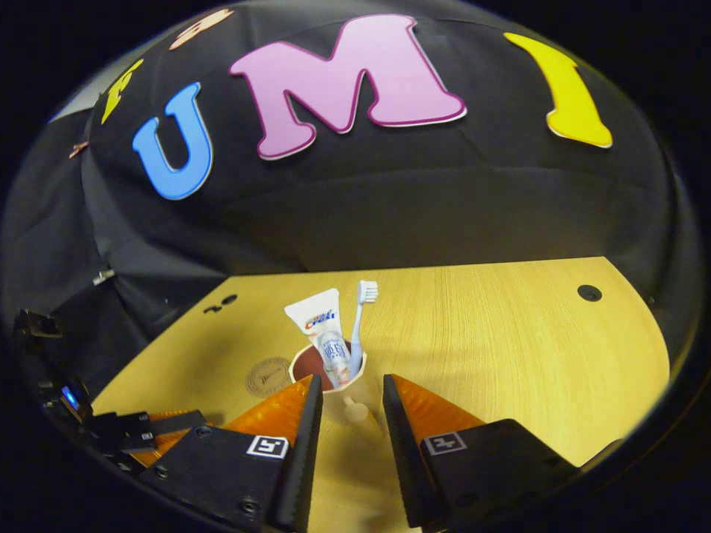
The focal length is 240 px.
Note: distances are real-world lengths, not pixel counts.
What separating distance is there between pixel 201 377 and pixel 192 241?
1.463 ft

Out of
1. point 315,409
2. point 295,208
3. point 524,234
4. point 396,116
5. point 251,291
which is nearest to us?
point 315,409

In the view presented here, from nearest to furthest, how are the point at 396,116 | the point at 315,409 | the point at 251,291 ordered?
1. the point at 315,409
2. the point at 396,116
3. the point at 251,291

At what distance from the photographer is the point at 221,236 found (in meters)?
0.562

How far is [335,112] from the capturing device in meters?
0.304

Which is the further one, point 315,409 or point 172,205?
point 172,205

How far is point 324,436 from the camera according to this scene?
202 millimetres

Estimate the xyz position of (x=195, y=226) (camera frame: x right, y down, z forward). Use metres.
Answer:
(-0.444, -0.129, 0.547)

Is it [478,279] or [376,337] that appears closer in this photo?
[376,337]

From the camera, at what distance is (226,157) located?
390mm

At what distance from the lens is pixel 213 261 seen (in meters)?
0.644

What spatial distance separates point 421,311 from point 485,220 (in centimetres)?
21.4

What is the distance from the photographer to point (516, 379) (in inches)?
7.81

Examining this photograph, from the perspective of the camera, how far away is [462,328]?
12.16 inches

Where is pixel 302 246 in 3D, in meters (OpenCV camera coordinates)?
(-0.119, -0.053, 0.528)

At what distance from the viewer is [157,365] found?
1.182ft

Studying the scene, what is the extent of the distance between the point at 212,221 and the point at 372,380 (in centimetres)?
55.3

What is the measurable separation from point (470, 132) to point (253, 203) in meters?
0.445

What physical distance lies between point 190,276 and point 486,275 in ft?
2.781

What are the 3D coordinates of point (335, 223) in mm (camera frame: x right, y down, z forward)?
(-38, -95, 462)

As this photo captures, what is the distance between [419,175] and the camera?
35.2 centimetres

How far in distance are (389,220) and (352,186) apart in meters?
0.097

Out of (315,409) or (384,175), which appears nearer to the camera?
(315,409)
